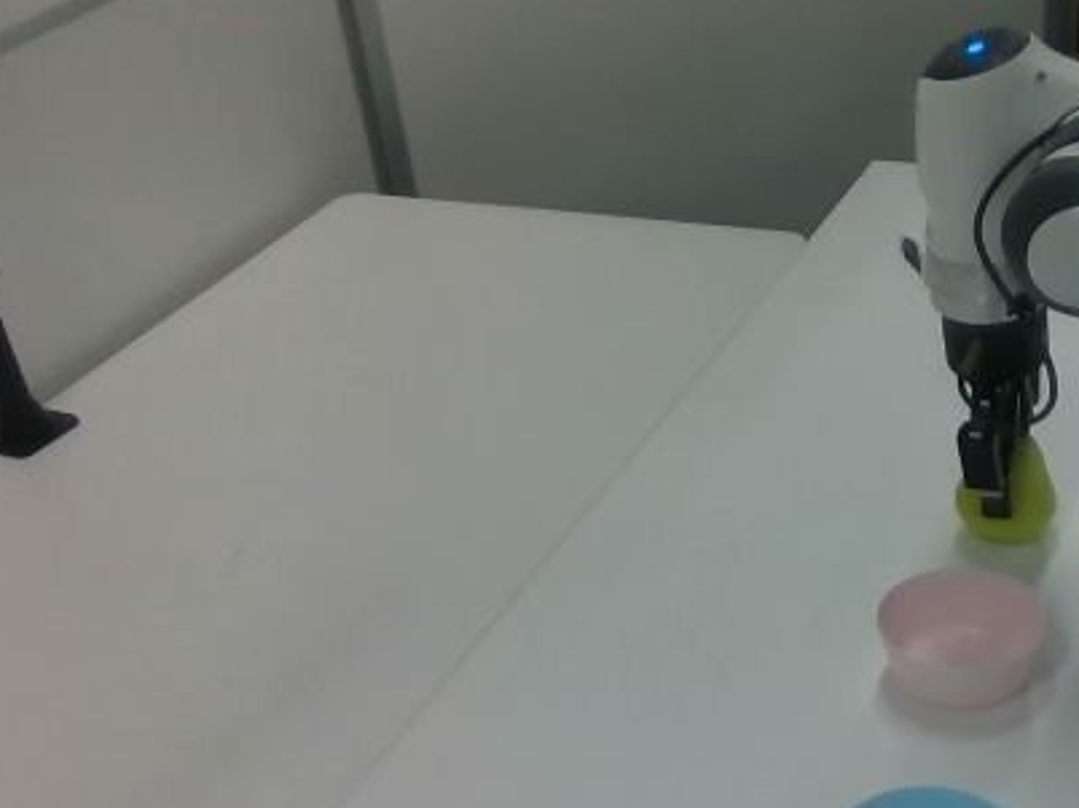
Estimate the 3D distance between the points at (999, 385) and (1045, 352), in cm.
4.0
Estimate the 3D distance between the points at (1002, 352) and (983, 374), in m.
0.02
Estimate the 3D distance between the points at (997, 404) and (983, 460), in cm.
4.1
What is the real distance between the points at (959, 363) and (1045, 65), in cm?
22.0
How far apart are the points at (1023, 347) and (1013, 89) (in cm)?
18.9
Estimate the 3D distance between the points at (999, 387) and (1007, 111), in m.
0.21
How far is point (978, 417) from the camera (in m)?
1.16
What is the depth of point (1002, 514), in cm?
122.3
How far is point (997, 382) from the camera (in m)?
1.15
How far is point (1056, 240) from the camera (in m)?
0.95
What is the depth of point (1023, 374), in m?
1.15
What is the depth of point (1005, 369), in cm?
114.2
